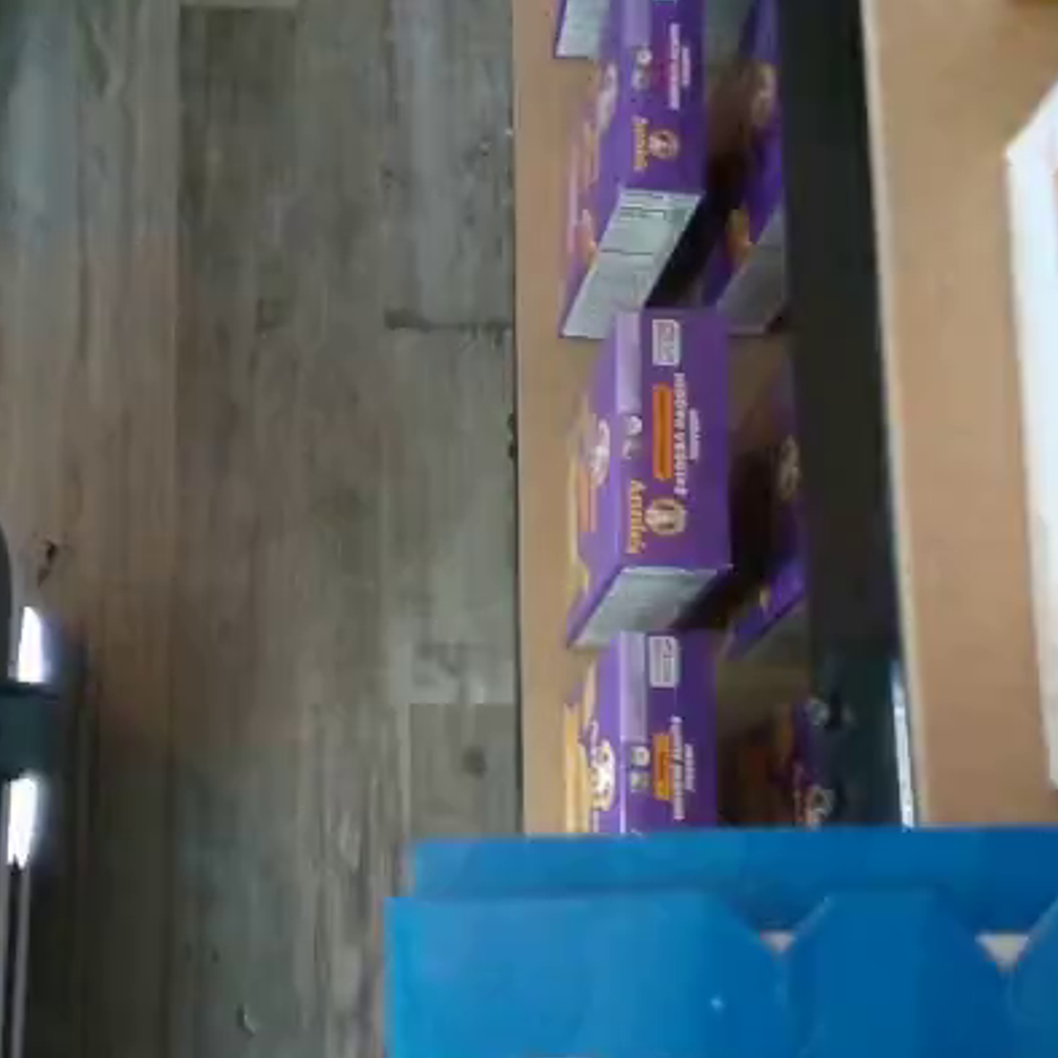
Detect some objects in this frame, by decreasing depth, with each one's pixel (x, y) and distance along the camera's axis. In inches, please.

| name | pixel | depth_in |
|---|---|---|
| purple snack box | [774, 772] | 34.4 |
| purple snack box | [651, 457] | 31.8 |
| purple snack box | [645, 753] | 30.5 |

